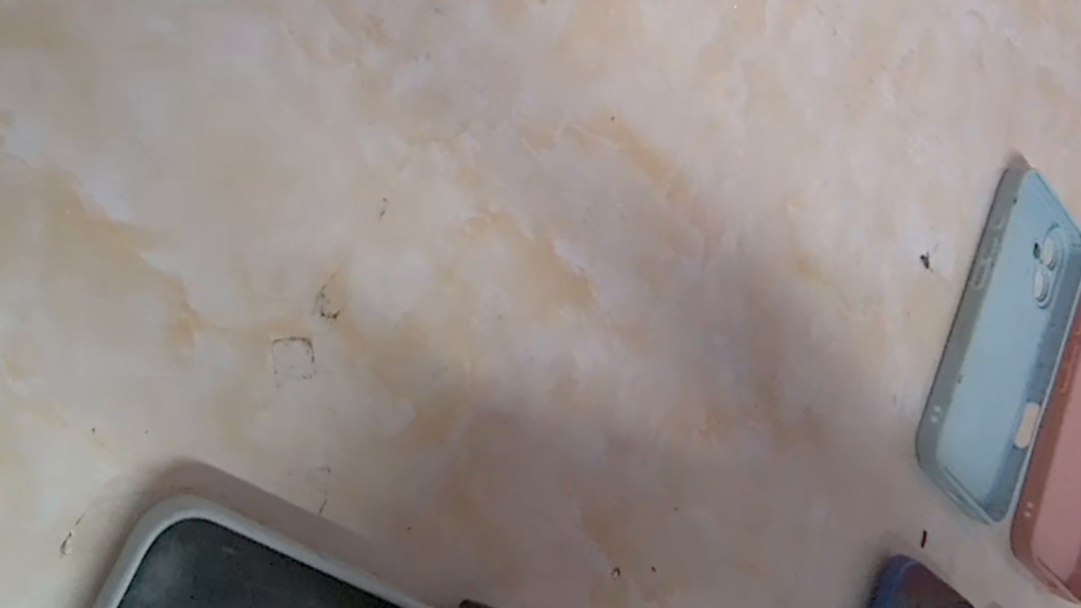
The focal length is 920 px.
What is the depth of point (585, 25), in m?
0.30
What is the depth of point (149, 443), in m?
0.23
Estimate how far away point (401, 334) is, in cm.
26.5
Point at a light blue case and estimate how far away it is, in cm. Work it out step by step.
Pixel: (1032, 260)
Endpoints: (955, 498), (1054, 194)
Apparent size = √((1054 - 955)² + (498 - 194)²) = 320 px
True size ≈ 15.4 cm
Distance = focal length × true size / apparent size = 920 × 15.4 / 320 = 44.3 cm
